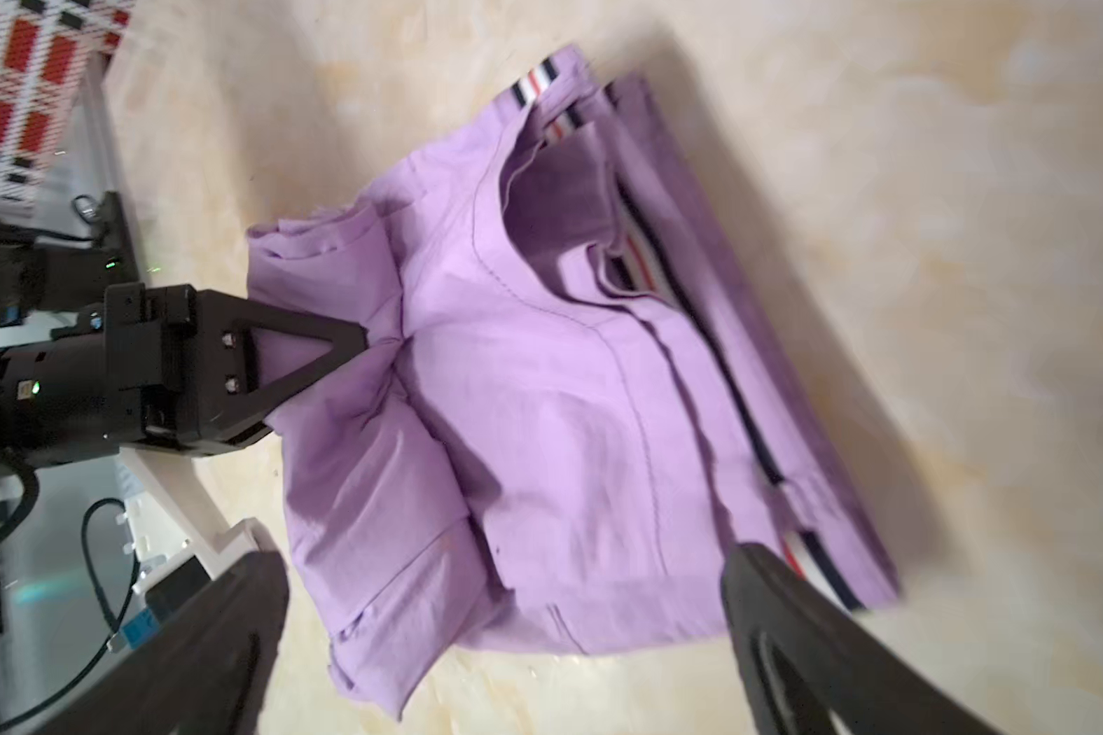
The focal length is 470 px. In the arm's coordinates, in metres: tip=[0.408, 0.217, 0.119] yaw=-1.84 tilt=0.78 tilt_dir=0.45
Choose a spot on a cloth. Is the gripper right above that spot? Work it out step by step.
Cloth: pixel (533, 470)
Where the gripper would land: (634, 493)
Offset right in the image ≈ -0.045 m
Offset up in the image ≈ 0.001 m
Image right, in the arm's axes = (cos(yaw), sin(yaw)) = (cos(-1.84), sin(-1.84)) = (-0.266, -0.964)
Image up, in the arm's axes = (-sin(yaw), cos(yaw)) = (0.964, -0.266)
Move = offset right · image right + offset up · image up = -0.045 · (-0.266, -0.964) + 0.001 · (0.964, -0.266) = (0.013, 0.043) m
Target = tip + move = (0.408, 0.217) + (0.013, 0.043) = (0.421, 0.260) m
Length of the move = √(0.013² + 0.043²) = 0.045 m
Lined up (within 0.02 m)? 0.045 ≥ 0.02, so no
